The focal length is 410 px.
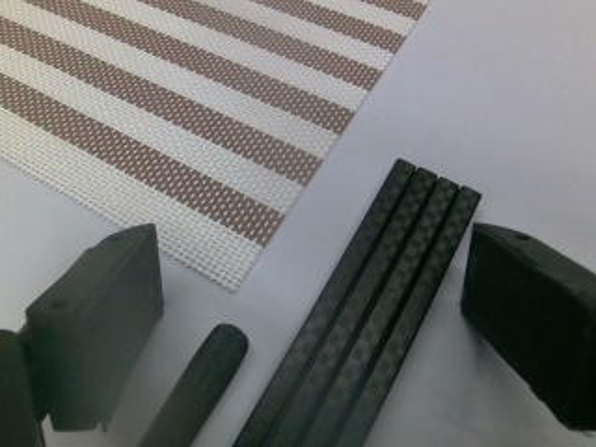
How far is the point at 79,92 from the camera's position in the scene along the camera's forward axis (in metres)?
0.133

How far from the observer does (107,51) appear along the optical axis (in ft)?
0.469

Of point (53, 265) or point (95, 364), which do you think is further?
point (53, 265)

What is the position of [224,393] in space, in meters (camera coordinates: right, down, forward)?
(-0.017, 0.039, 0.091)

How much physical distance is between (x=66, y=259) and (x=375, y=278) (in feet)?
0.265

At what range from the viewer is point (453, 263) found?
110 mm

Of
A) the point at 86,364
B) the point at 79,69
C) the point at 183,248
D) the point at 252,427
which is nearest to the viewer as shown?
the point at 86,364

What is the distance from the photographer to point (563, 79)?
14.7cm

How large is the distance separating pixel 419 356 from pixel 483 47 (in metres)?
0.118

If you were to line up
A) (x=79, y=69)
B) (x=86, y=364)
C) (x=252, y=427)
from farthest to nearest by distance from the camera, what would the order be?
(x=79, y=69) → (x=252, y=427) → (x=86, y=364)

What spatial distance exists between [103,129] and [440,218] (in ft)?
0.345

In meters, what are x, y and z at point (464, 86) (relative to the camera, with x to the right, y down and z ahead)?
(0.057, -0.047, 0.142)

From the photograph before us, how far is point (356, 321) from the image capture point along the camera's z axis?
0.314ft

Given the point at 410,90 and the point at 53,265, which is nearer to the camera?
the point at 53,265

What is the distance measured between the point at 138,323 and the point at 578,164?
133mm

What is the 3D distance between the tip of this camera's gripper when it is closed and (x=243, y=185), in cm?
2.6

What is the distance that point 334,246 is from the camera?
0.110m

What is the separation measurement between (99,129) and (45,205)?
0.098 feet

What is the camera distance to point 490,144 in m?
0.130

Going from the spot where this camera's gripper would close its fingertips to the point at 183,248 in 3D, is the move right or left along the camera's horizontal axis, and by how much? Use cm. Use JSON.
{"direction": "left", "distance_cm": 3.4}

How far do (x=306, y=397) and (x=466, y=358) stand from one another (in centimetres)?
4.0

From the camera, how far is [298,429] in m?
0.084

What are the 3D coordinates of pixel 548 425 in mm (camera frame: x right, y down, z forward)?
(55, 45, 92)

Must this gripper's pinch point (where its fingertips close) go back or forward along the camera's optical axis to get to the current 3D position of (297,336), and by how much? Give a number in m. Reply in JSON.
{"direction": "back", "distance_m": 0.019}

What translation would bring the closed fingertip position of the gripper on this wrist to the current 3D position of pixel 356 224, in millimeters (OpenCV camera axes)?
(13, -6, 1)

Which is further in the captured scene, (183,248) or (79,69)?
(79,69)

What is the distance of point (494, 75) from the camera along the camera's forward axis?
0.146 meters
